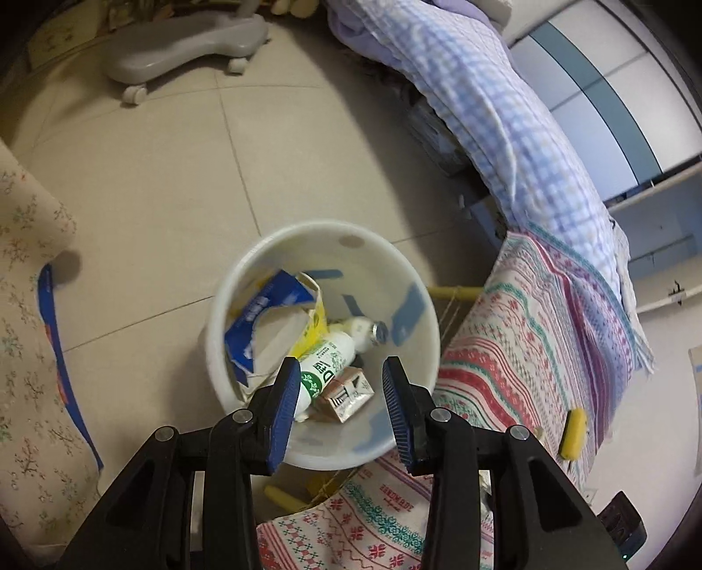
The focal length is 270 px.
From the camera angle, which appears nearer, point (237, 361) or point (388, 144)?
point (237, 361)

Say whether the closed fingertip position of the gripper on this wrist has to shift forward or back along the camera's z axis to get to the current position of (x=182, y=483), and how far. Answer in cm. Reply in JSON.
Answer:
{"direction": "back", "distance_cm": 7.2}

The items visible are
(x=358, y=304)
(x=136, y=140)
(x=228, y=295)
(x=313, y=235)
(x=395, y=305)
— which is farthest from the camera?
(x=136, y=140)

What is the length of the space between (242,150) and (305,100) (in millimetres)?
302

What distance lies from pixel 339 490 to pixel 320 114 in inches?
33.51

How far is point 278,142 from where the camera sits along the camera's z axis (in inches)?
22.43

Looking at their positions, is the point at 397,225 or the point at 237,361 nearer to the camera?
the point at 237,361

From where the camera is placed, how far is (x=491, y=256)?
2.834ft

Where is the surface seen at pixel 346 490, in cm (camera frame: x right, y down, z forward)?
(0.3, 20.3, 22.7)

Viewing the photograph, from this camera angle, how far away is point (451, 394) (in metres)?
0.243

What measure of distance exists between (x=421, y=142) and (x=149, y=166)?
849mm

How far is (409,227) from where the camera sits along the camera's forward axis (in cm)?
69.4

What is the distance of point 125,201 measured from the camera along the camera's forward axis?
0.382 meters

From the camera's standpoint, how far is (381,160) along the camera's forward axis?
71.1 cm

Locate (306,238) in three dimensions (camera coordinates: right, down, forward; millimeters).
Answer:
(-30, -45, 207)

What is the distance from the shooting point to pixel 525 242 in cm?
37.8

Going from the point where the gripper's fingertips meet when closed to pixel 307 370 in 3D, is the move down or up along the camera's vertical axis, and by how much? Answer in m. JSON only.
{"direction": "down", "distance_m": 0.028}

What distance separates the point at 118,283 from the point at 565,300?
32.25 inches

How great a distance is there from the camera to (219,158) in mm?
493

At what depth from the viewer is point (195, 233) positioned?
0.444 meters

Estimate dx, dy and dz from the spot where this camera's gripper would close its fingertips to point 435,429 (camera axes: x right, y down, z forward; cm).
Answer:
(2.8, 0.5, -6.0)

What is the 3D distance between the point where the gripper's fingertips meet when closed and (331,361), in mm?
106

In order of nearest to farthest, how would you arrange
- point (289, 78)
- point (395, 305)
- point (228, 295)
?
point (228, 295) → point (395, 305) → point (289, 78)

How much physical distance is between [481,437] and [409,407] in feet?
0.087

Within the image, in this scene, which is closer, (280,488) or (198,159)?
(280,488)

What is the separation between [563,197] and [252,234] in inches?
25.72

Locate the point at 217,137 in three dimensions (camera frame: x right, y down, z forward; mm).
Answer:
(-295, -369, 500)
